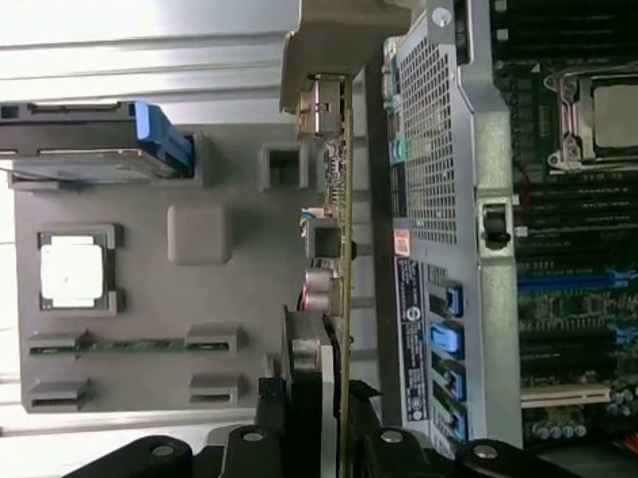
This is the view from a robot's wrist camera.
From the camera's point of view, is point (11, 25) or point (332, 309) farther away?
The farther one is point (11, 25).

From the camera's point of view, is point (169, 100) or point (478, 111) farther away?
The farther one is point (169, 100).

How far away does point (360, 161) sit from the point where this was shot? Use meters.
Depth: 0.401m.

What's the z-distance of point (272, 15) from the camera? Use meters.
It's 0.390m away.

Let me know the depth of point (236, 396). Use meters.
Roughly 0.371m from the viewpoint.

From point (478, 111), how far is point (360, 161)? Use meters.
They're about 0.172m apart.

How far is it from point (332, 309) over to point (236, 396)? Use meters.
They're about 0.246m apart.

